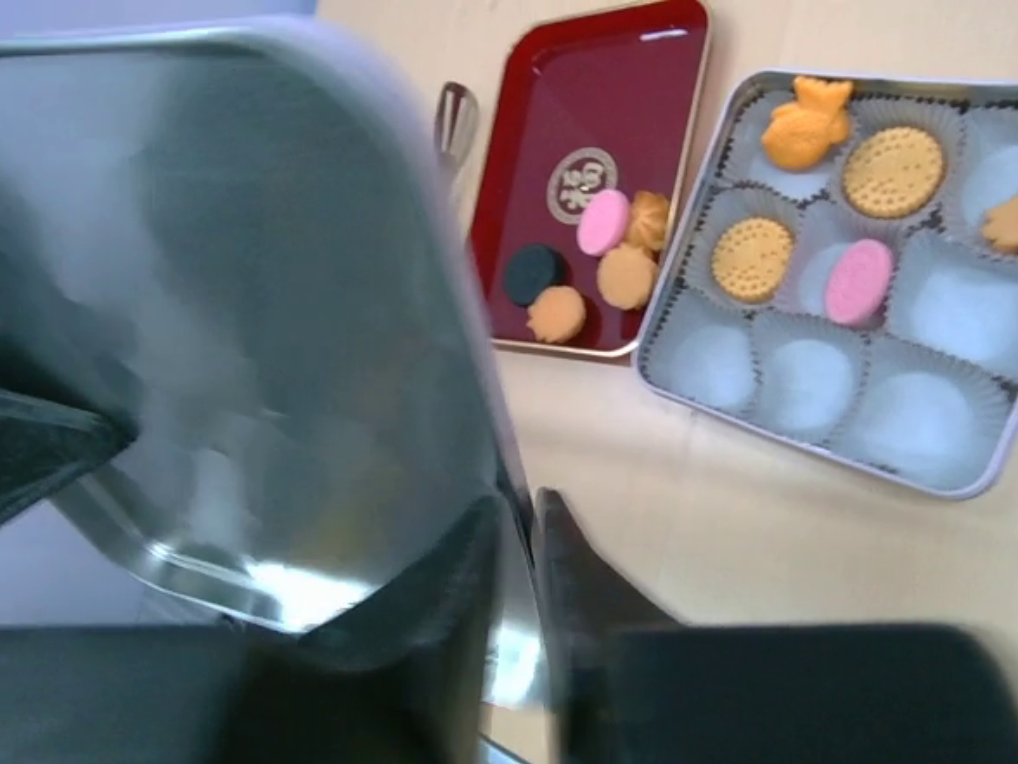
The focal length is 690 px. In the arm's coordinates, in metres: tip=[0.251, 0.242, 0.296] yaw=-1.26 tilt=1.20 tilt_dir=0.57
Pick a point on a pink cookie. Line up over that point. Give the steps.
Pink cookie: at (603, 224)
Spot straight below the gripper: (822, 554)
Error right in the picture ≈ -0.105 m
Error up in the picture ≈ 0.213 m
Picture right, in the arm's axes = (cos(yaw), sin(yaw)) = (cos(-1.26), sin(-1.26)) = (0.306, -0.952)
Picture up, in the arm's axes = (-sin(yaw), cos(yaw)) = (0.952, 0.306)
Move = error right × picture right + error up × picture up = -0.105 × (0.306, -0.952) + 0.213 × (0.952, 0.306) = (0.171, 0.165) m
New position = tip + move = (0.251, 0.242) + (0.171, 0.165) = (0.422, 0.407) m
Length of the move = √(0.171² + 0.165²) = 0.238 m
Lined up to begin with (within 0.02 m)? 0.238 ≥ 0.02, so no
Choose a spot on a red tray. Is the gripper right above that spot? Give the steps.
Red tray: at (599, 87)
Spot straight below the gripper: (822, 554)
Error right in the picture ≈ -0.110 m
Error up in the picture ≈ 0.329 m
Picture right, in the arm's axes = (cos(yaw), sin(yaw)) = (cos(-1.26), sin(-1.26)) = (0.306, -0.952)
Picture up, in the arm's axes = (-sin(yaw), cos(yaw)) = (0.952, 0.306)
Move = error right × picture right + error up × picture up = -0.110 × (0.306, -0.952) + 0.329 × (0.952, 0.306) = (0.280, 0.205) m
New position = tip + move = (0.251, 0.242) + (0.280, 0.205) = (0.531, 0.447) m
Length of the move = √(0.280² + 0.205²) = 0.347 m
Lined up (within 0.02 m)? 0.347 ≥ 0.02, so no
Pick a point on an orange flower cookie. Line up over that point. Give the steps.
Orange flower cookie: at (807, 125)
Spot straight below the gripper: (822, 554)
Error right in the picture ≈ 0.030 m (as if seen from straight overhead; perspective puts the point's pixel left of the landing spot)
Error up in the picture ≈ 0.219 m
Picture right, in the arm's axes = (cos(yaw), sin(yaw)) = (cos(-1.26), sin(-1.26)) = (0.306, -0.952)
Picture up, in the arm's axes = (-sin(yaw), cos(yaw)) = (0.952, 0.306)
Move = error right × picture right + error up × picture up = 0.030 × (0.306, -0.952) + 0.219 × (0.952, 0.306) = (0.218, 0.038) m
New position = tip + move = (0.251, 0.242) + (0.218, 0.038) = (0.469, 0.280) m
Length of the move = √(0.218² + 0.038²) = 0.221 m
Lined up to begin with (within 0.02 m)? 0.221 ≥ 0.02, so no
